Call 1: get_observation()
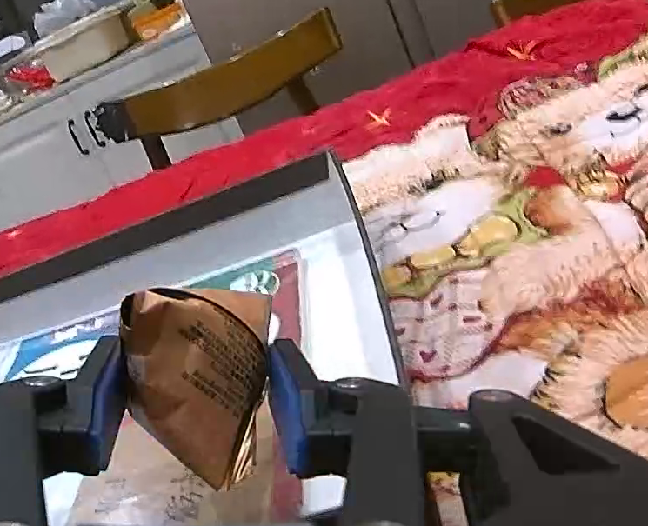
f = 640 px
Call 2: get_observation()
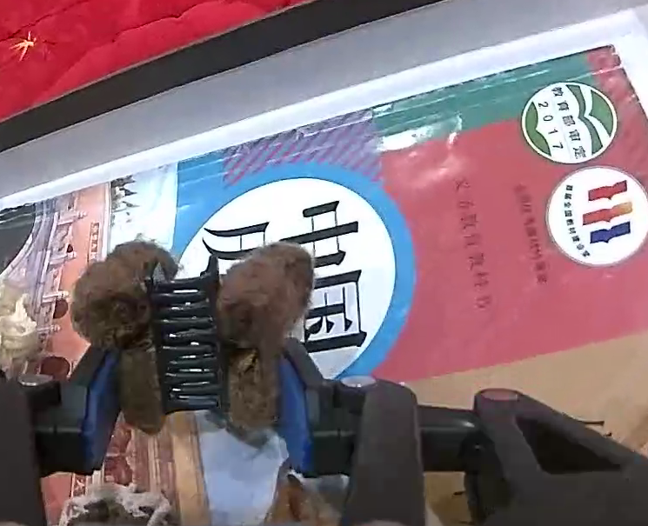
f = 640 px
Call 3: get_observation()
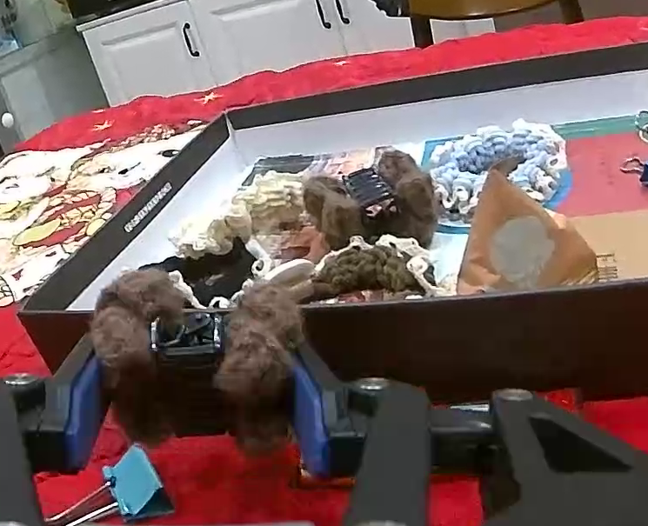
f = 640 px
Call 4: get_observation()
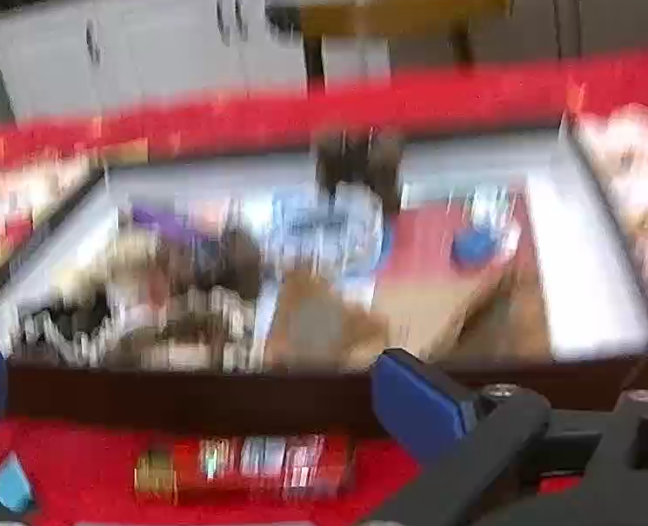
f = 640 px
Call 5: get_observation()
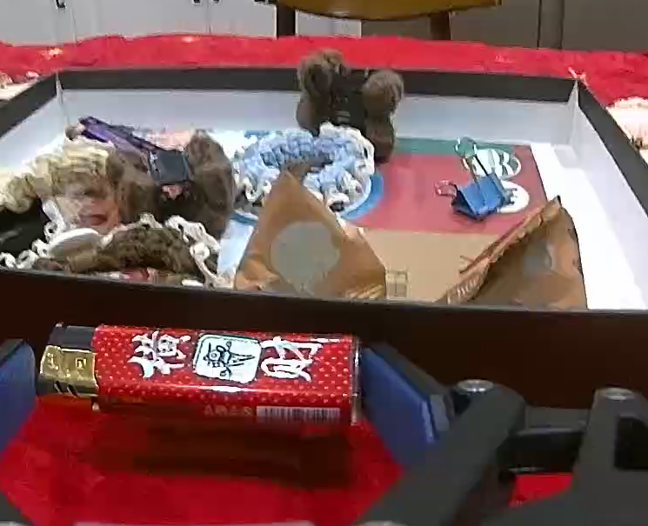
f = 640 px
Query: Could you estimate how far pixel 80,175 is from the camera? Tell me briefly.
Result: 10.3 in or so.
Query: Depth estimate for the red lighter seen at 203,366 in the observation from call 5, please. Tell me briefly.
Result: Roughly 5.4 in from the viewpoint.
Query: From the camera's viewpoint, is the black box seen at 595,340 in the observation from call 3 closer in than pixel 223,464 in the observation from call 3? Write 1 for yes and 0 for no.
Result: 1
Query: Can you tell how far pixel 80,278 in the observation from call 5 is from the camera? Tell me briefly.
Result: Roughly 6.9 in.
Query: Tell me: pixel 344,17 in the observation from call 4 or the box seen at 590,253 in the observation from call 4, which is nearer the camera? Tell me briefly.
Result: The box seen at 590,253 in the observation from call 4 sits closer.
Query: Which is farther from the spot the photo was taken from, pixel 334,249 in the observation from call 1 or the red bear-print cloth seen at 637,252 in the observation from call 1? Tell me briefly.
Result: pixel 334,249 in the observation from call 1
